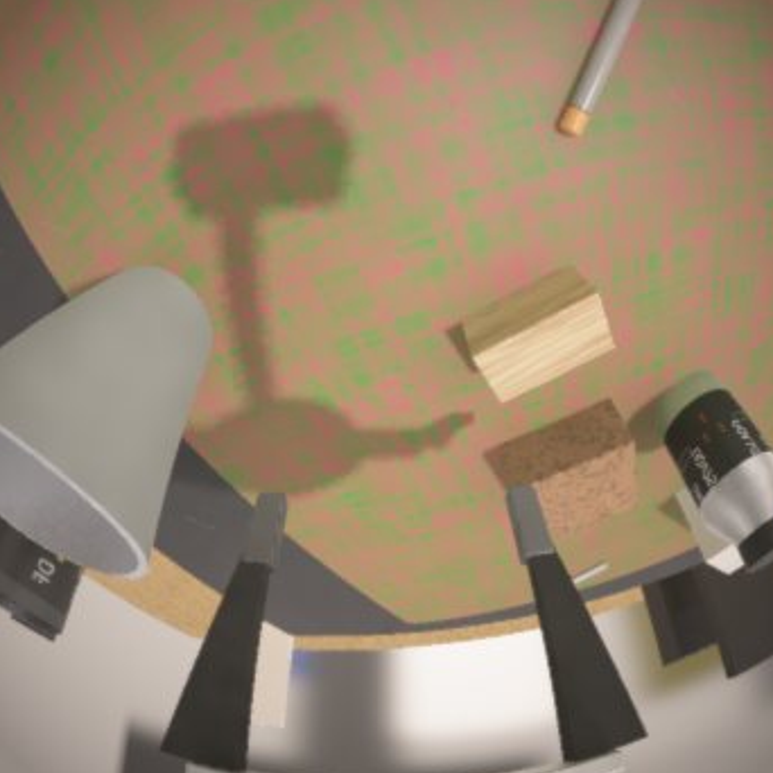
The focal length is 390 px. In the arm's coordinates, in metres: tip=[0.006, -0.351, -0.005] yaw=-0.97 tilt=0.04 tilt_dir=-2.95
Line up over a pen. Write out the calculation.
Pen: pixel (609, 44)
Where the gripper would land: (395, 403)
Error right in the image: about 0.067 m
Error up in the image: about 0.148 m
Image right, in the arm's axes = (cos(yaw), sin(yaw)) = (cos(-0.97), sin(-0.97)) = (0.565, -0.825)
Image up, in the arm's axes = (-sin(yaw), cos(yaw)) = (0.825, 0.565)
Move = error right * image right + error up * image up = 0.067 * (0.565, -0.825) + 0.148 * (0.825, 0.565) = (0.160, 0.028) m
Target = tip + move = (0.006, -0.351) + (0.160, 0.028) = (0.166, -0.323) m
Distance to move = sqrt(0.160^2 + 0.028^2) = 0.162 m
Lined up before moving (within 0.02 m)? 0.162 >= 0.02, so no
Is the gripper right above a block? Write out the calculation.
Block: pixel (539, 333)
Where the gripper would land: (395, 403)
Error right in the image: about 0.047 m
Error up in the image: about 0.051 m
Image right, in the arm's axes = (cos(yaw), sin(yaw)) = (cos(-0.97), sin(-0.97)) = (0.565, -0.825)
Image up, in the arm's axes = (-sin(yaw), cos(yaw)) = (0.825, 0.565)
Move = error right * image right + error up * image up = 0.047 * (0.565, -0.825) + 0.051 * (0.825, 0.565) = (0.069, -0.010) m
Target = tip + move = (0.006, -0.351) + (0.069, -0.010) = (0.075, -0.361) m
Distance to move = sqrt(0.069^2 + (-0.010)^2) = 0.070 m
Lined up (within 0.02 m)? 0.070 >= 0.02, so no
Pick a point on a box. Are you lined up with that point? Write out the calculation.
Box: pixel (577, 468)
Where the gripper would land: (395, 403)
Error right in the image: about 0.080 m
Error up in the image: about -0.014 m
Image right, in the arm's axes = (cos(yaw), sin(yaw)) = (cos(-0.97), sin(-0.97)) = (0.565, -0.825)
Image up, in the arm's axes = (-sin(yaw), cos(yaw)) = (0.825, 0.565)
Move = error right * image right + error up * image up = 0.080 * (0.565, -0.825) + (-0.014) * (0.825, 0.565) = (0.034, -0.074) m
Target = tip + move = (0.006, -0.351) + (0.034, -0.074) = (0.040, -0.425) m
Distance to move = sqrt(0.034^2 + (-0.074)^2) = 0.081 m
Lined up (within 0.02 m)? 0.081 >= 0.02, so no
